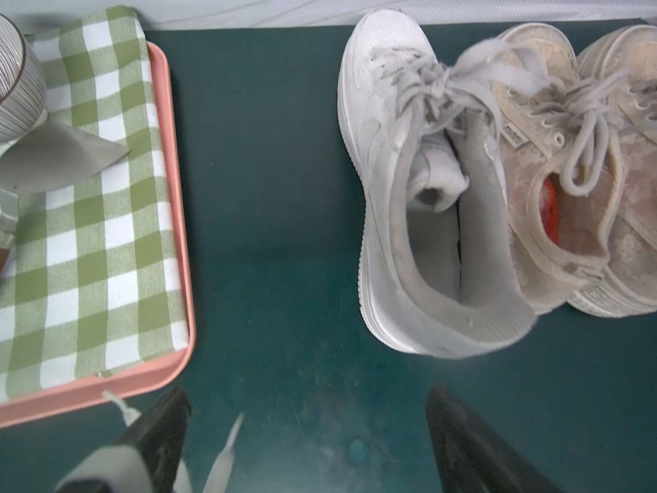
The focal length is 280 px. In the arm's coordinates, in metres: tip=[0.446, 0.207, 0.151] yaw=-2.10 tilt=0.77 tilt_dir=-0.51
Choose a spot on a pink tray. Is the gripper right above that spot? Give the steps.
Pink tray: at (149, 376)
Spot straight below the gripper: (301, 368)
Gap right in the picture ~ -0.117 m
Gap up in the picture ~ -0.007 m
Picture right, in the arm's axes = (cos(yaw), sin(yaw)) = (cos(-2.10), sin(-2.10)) = (-0.505, -0.863)
Picture up, in the arm's axes = (-sin(yaw), cos(yaw)) = (0.863, -0.505)
Move = gap right * picture right + gap up * picture up = -0.117 * (-0.505, -0.863) + (-0.007) * (0.863, -0.505) = (0.053, 0.105) m
Goal = tip + move = (0.446, 0.207) + (0.053, 0.105) = (0.499, 0.312) m
Distance to move = sqrt(0.053**2 + 0.105**2) = 0.118 m
Lined up (within 0.02 m)? 0.118 >= 0.02, so no
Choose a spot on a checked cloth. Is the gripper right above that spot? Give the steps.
Checked cloth: at (85, 310)
Spot straight below the gripper: (301, 368)
Gap right in the picture ~ -0.173 m
Gap up in the picture ~ 0.038 m
Picture right, in the arm's axes = (cos(yaw), sin(yaw)) = (cos(-2.10), sin(-2.10)) = (-0.505, -0.863)
Picture up, in the arm's axes = (-sin(yaw), cos(yaw)) = (0.863, -0.505)
Move = gap right * picture right + gap up * picture up = -0.173 * (-0.505, -0.863) + 0.038 * (0.863, -0.505) = (0.120, 0.130) m
Goal = tip + move = (0.446, 0.207) + (0.120, 0.130) = (0.566, 0.337) m
Distance to move = sqrt(0.120**2 + 0.130**2) = 0.177 m
Lined up (within 0.02 m)? 0.177 >= 0.02, so no
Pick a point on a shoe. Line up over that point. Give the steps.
Shoe: at (443, 302)
Spot straight below the gripper: (301, 368)
Gap right in the picture ~ 0.066 m
Gap up in the picture ~ 0.036 m
Picture right, in the arm's axes = (cos(yaw), sin(yaw)) = (cos(-2.10), sin(-2.10)) = (-0.505, -0.863)
Picture up, in the arm's axes = (-sin(yaw), cos(yaw)) = (0.863, -0.505)
Move = gap right * picture right + gap up * picture up = 0.066 * (-0.505, -0.863) + 0.036 * (0.863, -0.505) = (-0.002, -0.075) m
Goal = tip + move = (0.446, 0.207) + (-0.002, -0.075) = (0.444, 0.132) m
Distance to move = sqrt((-0.002)**2 + (-0.075)**2) = 0.075 m
Already lined up (within 0.02 m)? 0.075 >= 0.02, so no
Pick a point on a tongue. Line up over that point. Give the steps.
Tongue: at (437, 184)
Spot straight below the gripper: (301, 368)
Gap right in the picture ~ 0.078 m
Gap up in the picture ~ 0.101 m
Picture right, in the arm's axes = (cos(yaw), sin(yaw)) = (cos(-2.10), sin(-2.10)) = (-0.505, -0.863)
Picture up, in the arm's axes = (-sin(yaw), cos(yaw)) = (0.863, -0.505)
Move = gap right * picture right + gap up * picture up = 0.078 * (-0.505, -0.863) + 0.101 * (0.863, -0.505) = (0.048, -0.118) m
Goal = tip + move = (0.446, 0.207) + (0.048, -0.118) = (0.494, 0.089) m
Distance to move = sqrt(0.048**2 + (-0.118)**2) = 0.127 m
Already lined up (within 0.02 m)? 0.127 >= 0.02, so no
